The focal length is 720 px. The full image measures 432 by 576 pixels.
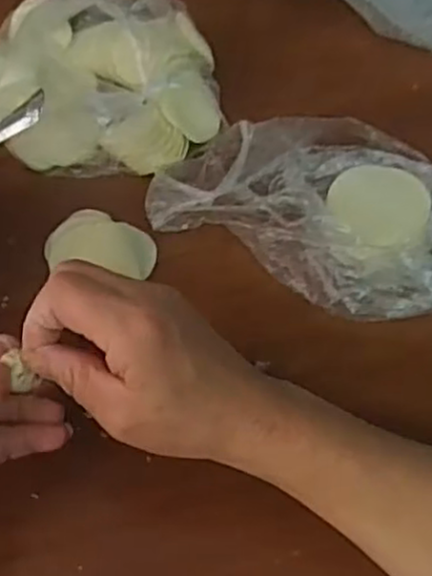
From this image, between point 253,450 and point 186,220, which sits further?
point 186,220

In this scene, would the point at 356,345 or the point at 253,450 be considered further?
the point at 356,345

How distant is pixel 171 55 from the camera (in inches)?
20.97

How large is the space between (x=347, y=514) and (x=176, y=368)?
103 millimetres

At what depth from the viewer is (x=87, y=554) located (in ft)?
1.14

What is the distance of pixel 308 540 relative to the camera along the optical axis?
1.174ft

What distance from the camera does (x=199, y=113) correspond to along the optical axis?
529mm

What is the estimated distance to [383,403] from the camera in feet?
1.34

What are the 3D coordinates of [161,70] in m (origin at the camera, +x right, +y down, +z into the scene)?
(-0.040, -0.144, 0.519)

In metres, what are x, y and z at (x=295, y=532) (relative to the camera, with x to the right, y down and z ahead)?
(0.041, 0.126, 0.360)

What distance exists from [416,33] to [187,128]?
6.92 inches

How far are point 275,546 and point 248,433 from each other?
0.255 ft

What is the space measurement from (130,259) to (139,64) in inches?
5.77

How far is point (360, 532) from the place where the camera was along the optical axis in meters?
0.32

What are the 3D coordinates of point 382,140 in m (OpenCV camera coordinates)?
(0.103, -0.090, 0.500)

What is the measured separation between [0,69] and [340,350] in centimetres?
29.9

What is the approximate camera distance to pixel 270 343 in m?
0.43

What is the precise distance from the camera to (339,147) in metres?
0.51

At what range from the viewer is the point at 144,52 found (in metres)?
0.52

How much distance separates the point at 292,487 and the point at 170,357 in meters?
0.08
